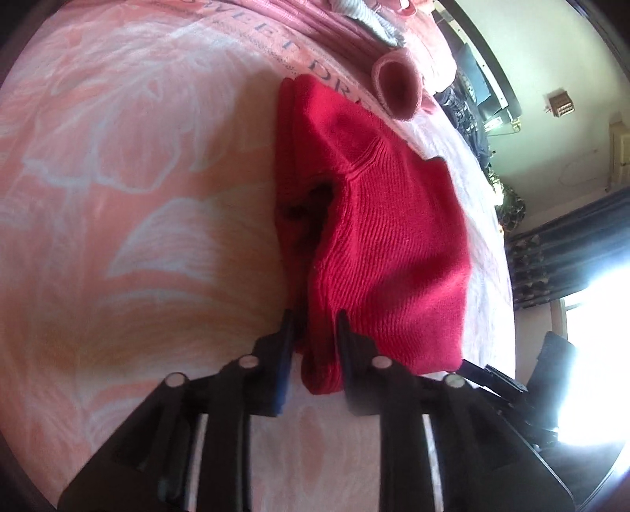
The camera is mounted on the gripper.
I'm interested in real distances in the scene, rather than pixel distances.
As the crow flies, the spot at column 233, row 123 to the spot at column 323, row 240 is 4 inches.
As the crow flies, the spot at column 449, row 341 to the spot at column 218, row 274 is 8 inches.
As the crow flies, the spot at column 440, row 78 to the spot at column 281, row 356 is 39 inches.
Of the pair the spot at column 233, row 123 and the spot at column 440, row 78, the one farther out is the spot at column 440, row 78.
Weighing the spot at column 218, row 274 against the spot at column 281, row 356 for camera distance, the nearer is the spot at column 281, row 356.
